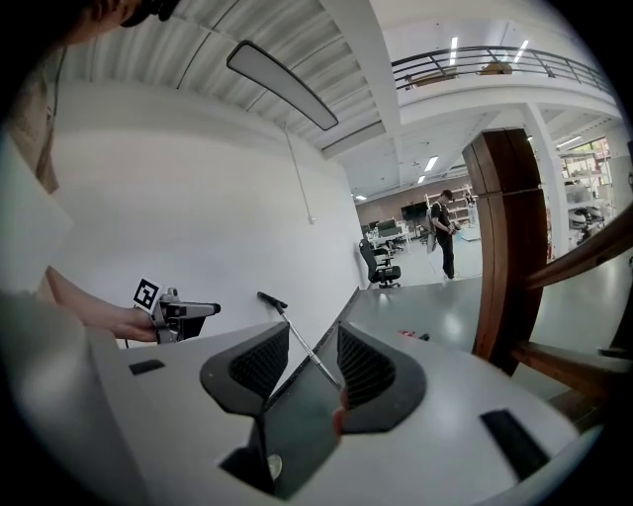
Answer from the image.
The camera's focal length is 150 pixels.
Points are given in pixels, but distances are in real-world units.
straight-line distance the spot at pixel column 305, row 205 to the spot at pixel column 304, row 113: 3.0 ft
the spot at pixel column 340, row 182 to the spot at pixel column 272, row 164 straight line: 6.0 ft
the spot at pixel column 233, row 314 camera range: 2.7 ft
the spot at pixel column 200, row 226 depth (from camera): 2.4 ft
